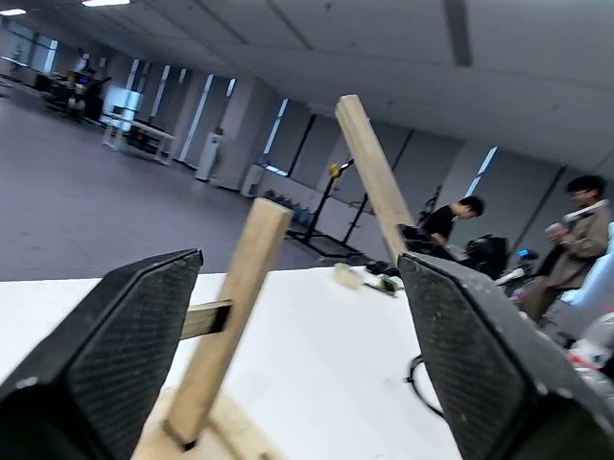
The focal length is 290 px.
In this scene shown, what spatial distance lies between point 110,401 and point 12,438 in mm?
16

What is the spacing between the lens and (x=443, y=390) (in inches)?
2.76

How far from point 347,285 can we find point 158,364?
0.899m

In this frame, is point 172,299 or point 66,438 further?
point 172,299

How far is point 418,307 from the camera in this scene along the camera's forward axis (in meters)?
0.082

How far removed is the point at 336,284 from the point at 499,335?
896 mm

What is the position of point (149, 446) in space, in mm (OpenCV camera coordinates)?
(-130, 167, 241)

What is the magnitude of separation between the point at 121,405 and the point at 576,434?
80mm

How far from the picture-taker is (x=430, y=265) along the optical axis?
0.077 m

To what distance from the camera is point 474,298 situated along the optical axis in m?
0.061

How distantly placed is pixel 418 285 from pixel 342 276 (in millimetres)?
892

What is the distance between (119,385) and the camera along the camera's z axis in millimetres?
60

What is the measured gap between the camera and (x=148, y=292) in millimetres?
70

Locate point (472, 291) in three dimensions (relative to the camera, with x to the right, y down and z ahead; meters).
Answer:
(0.036, 0.010, 0.063)

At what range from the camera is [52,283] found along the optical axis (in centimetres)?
40.7

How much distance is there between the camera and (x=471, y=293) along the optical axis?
6.2 centimetres

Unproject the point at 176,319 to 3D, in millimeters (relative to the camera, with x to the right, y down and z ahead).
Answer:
(-38, 22, 85)

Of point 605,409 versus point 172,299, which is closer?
point 605,409

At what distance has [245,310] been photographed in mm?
230
